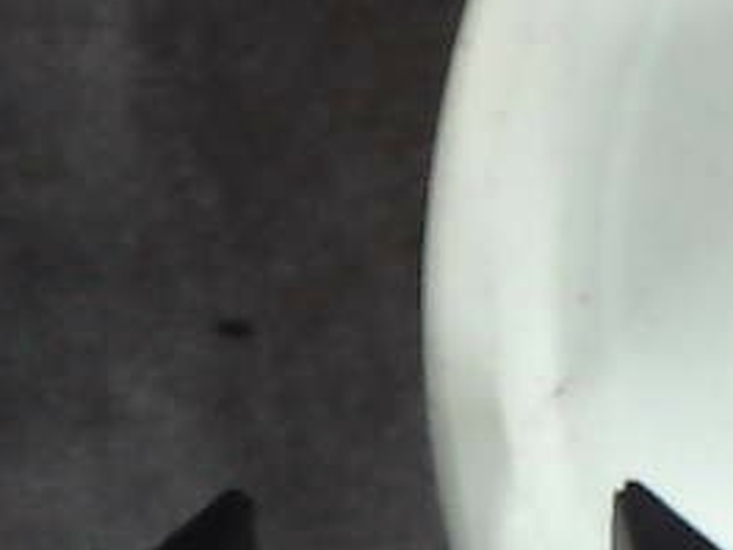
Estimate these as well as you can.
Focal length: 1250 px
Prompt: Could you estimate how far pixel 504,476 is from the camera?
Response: Roughly 13.2 cm.

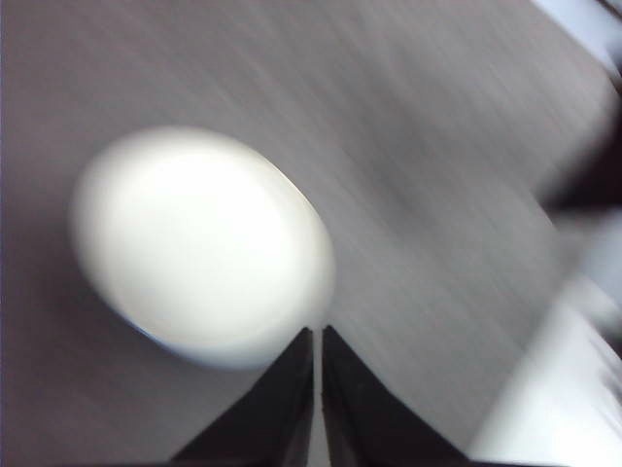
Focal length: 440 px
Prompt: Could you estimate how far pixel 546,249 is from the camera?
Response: Roughly 55.0 cm.

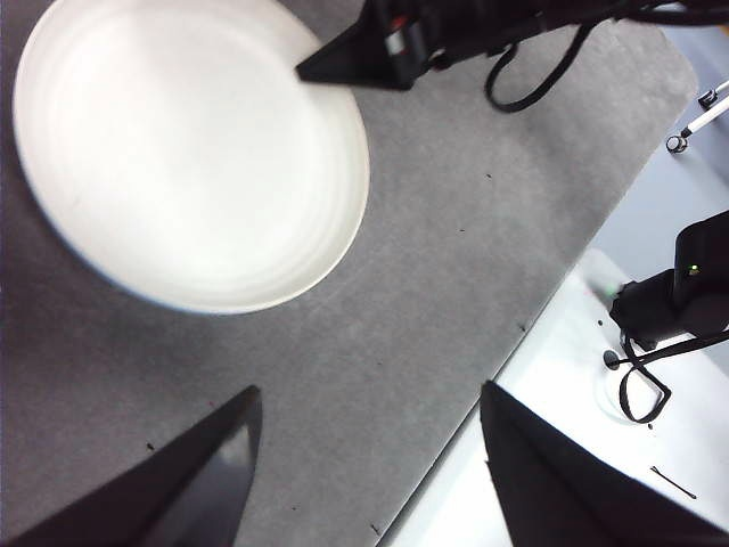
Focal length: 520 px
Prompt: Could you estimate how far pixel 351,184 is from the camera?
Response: Roughly 36.3 cm.

